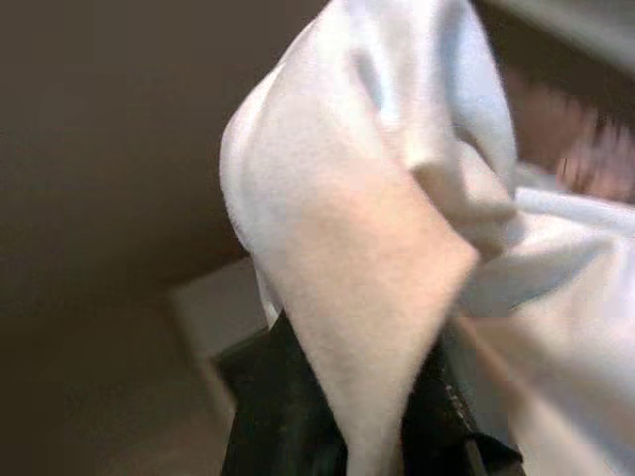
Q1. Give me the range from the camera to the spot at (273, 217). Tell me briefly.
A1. Around 7cm.

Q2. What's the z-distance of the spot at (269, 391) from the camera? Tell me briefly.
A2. That's 6cm.

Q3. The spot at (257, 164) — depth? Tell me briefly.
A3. I'd say 7cm.

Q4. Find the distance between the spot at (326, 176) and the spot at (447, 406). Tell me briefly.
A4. Somewhere around 4cm.

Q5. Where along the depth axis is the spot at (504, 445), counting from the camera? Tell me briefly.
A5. Looks like 6cm.

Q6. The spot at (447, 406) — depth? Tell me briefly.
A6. 6cm or so.

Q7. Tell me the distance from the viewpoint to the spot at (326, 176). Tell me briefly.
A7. Around 6cm.

